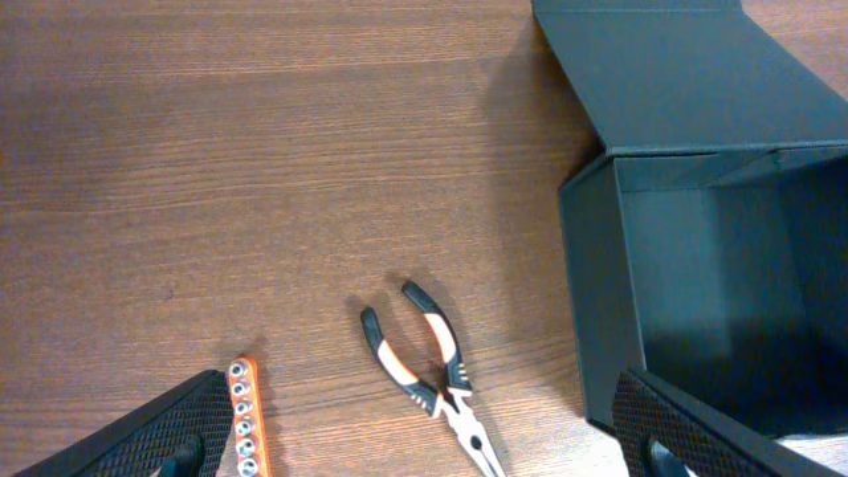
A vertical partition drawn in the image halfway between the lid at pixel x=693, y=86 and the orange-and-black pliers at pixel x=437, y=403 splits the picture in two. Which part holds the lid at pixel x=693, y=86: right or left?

right

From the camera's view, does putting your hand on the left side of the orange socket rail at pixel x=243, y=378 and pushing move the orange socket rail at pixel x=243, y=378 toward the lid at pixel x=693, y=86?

yes

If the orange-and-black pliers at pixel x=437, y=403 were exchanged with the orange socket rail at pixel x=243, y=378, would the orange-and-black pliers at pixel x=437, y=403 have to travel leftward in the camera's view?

yes

